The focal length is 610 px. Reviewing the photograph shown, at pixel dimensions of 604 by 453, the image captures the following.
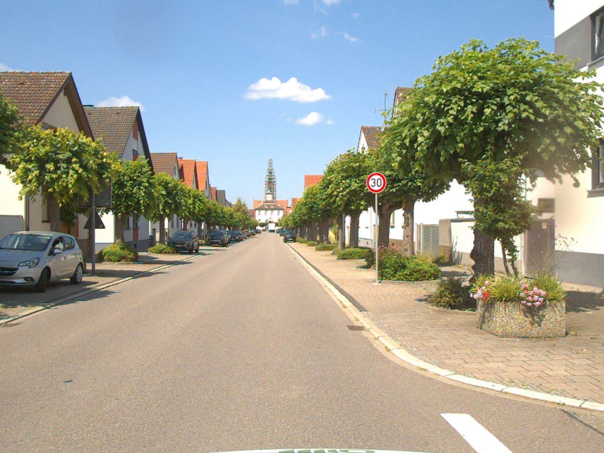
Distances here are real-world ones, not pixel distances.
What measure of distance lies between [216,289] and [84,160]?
6.73m

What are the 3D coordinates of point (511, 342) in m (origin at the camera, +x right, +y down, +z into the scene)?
(3.01, 1.59, 8.83)

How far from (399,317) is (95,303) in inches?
295

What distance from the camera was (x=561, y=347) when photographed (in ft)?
27.7

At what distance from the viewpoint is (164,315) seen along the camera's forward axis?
39.0ft

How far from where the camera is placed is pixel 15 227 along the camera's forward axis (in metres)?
25.1

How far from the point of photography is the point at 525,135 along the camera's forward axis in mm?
10078

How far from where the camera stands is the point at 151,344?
8683mm

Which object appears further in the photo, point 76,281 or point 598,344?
point 76,281

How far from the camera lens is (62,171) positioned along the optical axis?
1941cm

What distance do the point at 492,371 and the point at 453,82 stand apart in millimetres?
5471

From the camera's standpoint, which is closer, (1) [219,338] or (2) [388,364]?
(2) [388,364]

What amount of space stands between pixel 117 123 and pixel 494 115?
39.2m

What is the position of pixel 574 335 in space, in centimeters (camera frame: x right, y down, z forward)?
(409, 157, 924)

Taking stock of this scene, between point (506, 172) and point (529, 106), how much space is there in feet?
4.77

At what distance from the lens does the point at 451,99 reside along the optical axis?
10.4 m

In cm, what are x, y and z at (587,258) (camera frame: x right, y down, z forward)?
(687, 74, 1478)

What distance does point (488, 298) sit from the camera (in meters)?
9.38

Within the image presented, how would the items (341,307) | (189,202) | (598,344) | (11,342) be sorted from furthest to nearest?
(189,202), (341,307), (11,342), (598,344)

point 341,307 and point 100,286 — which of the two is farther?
point 100,286

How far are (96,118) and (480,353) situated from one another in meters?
42.3

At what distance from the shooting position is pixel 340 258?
106 ft

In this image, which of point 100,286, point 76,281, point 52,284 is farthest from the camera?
point 100,286
